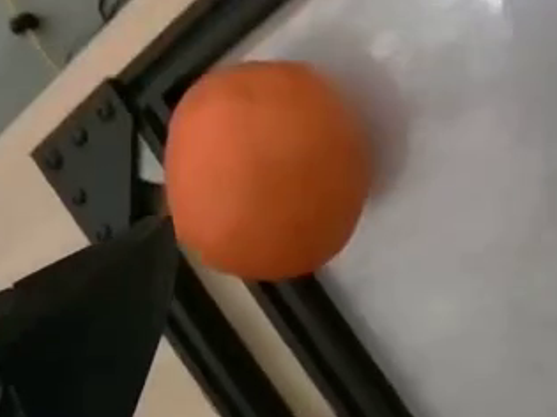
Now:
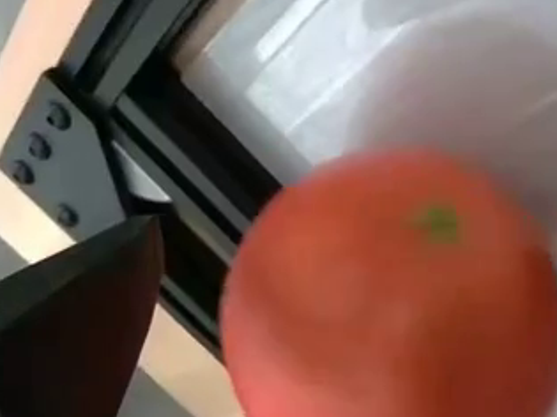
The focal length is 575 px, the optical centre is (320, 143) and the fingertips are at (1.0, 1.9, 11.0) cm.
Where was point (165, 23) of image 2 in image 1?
[207, 49]
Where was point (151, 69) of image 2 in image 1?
[185, 80]
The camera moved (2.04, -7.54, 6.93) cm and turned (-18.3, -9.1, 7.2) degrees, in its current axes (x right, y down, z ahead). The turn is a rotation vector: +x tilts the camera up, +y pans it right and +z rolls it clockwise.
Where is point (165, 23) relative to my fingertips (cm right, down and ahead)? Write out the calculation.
In image 1: (207, 49)
Lens distortion: small
Corrected for the turn = (207, 49) rotated by (18.3, 9.1, -7.2) degrees = (269, -142)
Shift in y = -142 - 23 = -165 px
Pixels from centre = -142 - 143 = -285 px
Depth = (focal length × move down - pixels from centre × move ahead) / shift = (575 × (-7.54) - (-285) × 6.93) / (-165) = (-4335.5 - (-1975.05)) / (-165) = -2360.45 / (-165) = 14.3 cm
Right of the camera = (x - centre x) × depth / focal length = (165 - 320) × 14.3 / 575 = -3.9 cm
Down from the camera = (y - centre y) × depth / focal length = (23 - 143) × 14.3 / 575 = -3.0 cm
Offset = (right, down, depth) - fingertips = (-3.9, -3.0, 14.3) - (1.0, 1.9, 11.0) = (-4.9, -4.9, 3.3) cm
Between the fingers? no
